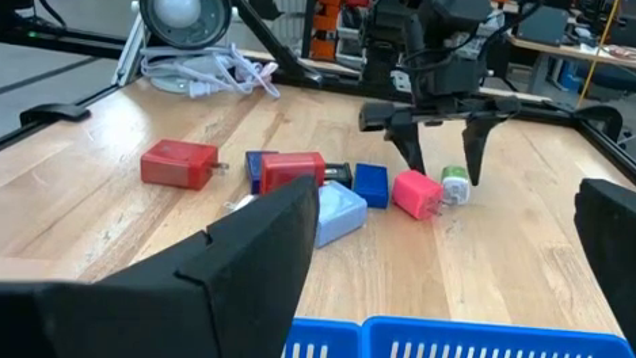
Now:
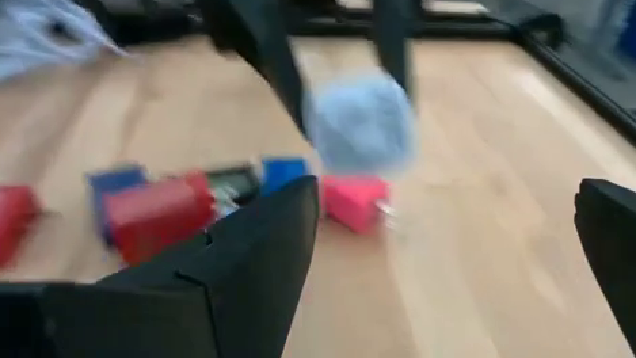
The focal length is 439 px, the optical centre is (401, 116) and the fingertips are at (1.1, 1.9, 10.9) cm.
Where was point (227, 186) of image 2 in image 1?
[330, 173]
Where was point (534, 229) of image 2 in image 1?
[556, 248]
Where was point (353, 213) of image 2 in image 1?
[414, 202]
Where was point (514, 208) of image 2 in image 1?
[542, 232]
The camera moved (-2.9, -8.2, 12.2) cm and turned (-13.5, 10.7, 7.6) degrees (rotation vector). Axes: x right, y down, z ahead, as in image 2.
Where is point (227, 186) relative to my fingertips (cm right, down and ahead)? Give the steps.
In image 1: (330, 173)
Lens distortion: small
Corrected for the turn = (330, 173) rotated by (13.5, -10.7, -7.6) degrees = (244, 84)
Parallax in y = 84 - 186 = -102 px
Pixels from centre = 84 - 116 = -32 px
Depth = (focal length * move down - pixels from centre * move ahead) / parallax = (439 * (-8.2) - (-32) * 12.2) / (-102) = (-3599.8 - (-390.4)) / (-102) = -3209.4 / (-102) = 31.5 cm
Right of the camera = (x - centre x) * depth / focal length = (227 - 401) * 31.5 / 439 = -12.5 cm
Down from the camera = (y - centre y) * depth / focal length = (186 - 116) * 31.5 / 439 = 5.0 cm
Offset = (right, down, depth) - fingertips = (-12.5, 5.0, 31.5) - (1.1, 1.9, 10.9) = (-13.6, 3.1, 20.6) cm
Between the fingers? no
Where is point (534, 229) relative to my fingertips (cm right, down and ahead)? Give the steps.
In image 1: (556, 248)
Lens distortion: small
Corrected for the turn = (556, 248) rotated by (13.5, -10.7, -7.6) degrees = (473, 123)
Parallax in y = 123 - 229 = -106 px
Pixels from centre = 123 - 116 = 7 px
Depth = (focal length * move down - pixels from centre * move ahead) / parallax = (439 * (-8.2) - 7 * 12.2) / (-106) = (-3599.8 - 85.4) / (-106) = -3685.2 / (-106) = 34.8 cm
Right of the camera ≈ 10.7 cm
Down from the camera ≈ 9.1 cm
Offset = (right, down, depth) - fingertips = (10.7, 9.1, 34.8) - (1.1, 1.9, 10.9) = (9.6, 7.2, 23.9) cm
Between the fingers? no
